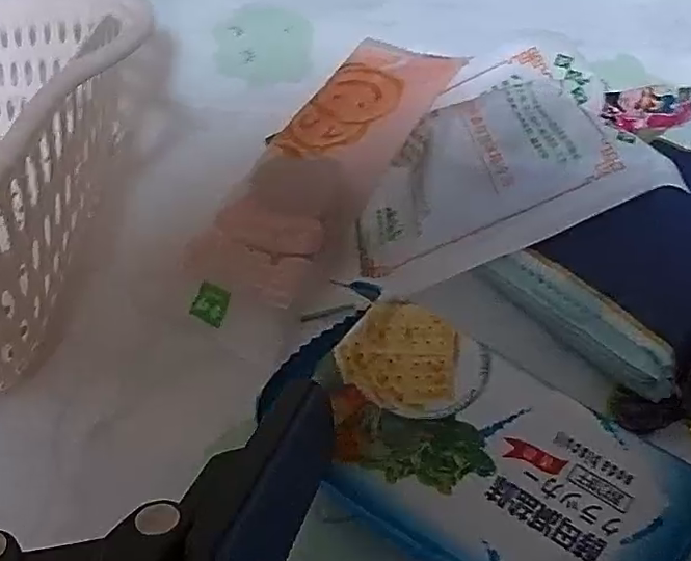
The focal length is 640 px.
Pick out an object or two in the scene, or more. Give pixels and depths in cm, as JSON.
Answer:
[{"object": "navy box", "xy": [676, 266], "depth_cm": 13.9}, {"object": "white pouch", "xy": [510, 162], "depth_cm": 17.0}, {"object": "orange biscuit pack", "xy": [313, 162], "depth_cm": 17.9}, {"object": "blue-and-white cracker pack", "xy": [510, 474], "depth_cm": 10.9}]

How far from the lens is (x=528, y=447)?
11.1 cm

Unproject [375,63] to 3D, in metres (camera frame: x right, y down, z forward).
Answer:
(0.008, -0.070, 0.199)

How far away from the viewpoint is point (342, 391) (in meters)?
0.128

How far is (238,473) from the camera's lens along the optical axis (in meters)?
0.092

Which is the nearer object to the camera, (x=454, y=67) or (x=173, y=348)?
(x=173, y=348)

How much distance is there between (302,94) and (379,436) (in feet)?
0.499

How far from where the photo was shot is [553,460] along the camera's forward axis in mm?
109

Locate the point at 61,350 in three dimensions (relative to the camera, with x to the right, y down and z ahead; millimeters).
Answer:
(-80, 20, 165)

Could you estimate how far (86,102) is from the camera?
145 mm

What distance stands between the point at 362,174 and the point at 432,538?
105 millimetres

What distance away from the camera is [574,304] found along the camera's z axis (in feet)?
0.479

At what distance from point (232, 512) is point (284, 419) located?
0.024 m

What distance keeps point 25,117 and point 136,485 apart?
0.272 feet

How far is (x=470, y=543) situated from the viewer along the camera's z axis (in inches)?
4.15

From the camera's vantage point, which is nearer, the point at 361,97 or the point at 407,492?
the point at 407,492

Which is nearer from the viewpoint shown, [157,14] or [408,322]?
[408,322]

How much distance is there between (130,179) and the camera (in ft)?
0.680
